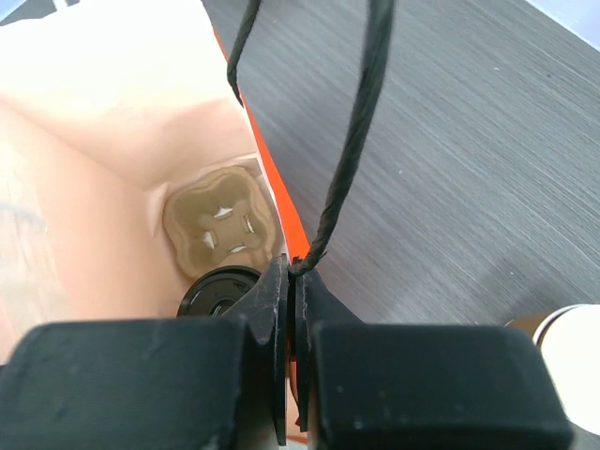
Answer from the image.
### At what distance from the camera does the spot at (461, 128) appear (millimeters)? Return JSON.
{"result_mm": 408}

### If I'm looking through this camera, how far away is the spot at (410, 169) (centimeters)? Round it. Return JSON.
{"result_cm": 40}

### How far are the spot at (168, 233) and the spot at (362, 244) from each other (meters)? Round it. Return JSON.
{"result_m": 0.20}

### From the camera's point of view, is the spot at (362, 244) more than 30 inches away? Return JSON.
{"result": false}

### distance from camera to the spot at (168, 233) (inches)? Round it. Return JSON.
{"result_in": 14}

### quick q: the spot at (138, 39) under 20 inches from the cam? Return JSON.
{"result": true}

